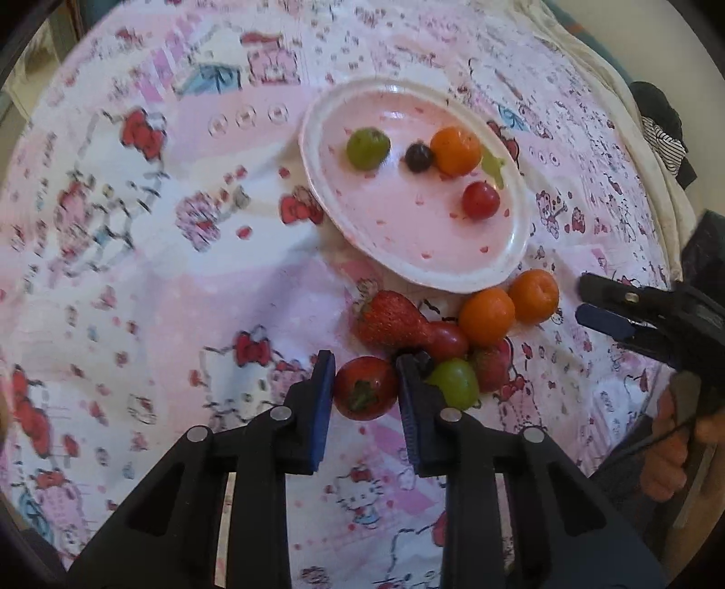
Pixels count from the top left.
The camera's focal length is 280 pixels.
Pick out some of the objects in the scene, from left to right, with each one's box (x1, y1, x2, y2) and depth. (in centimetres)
pink plate: [300, 78, 530, 293]; 19.8 cm
green lime: [346, 127, 391, 171]; 17.4 cm
red strawberry: [354, 290, 431, 348]; 14.6 cm
dark blueberry: [405, 142, 434, 174]; 19.8 cm
green lime: [426, 358, 479, 410]; 14.8 cm
red strawberry: [470, 345, 509, 393]; 16.2 cm

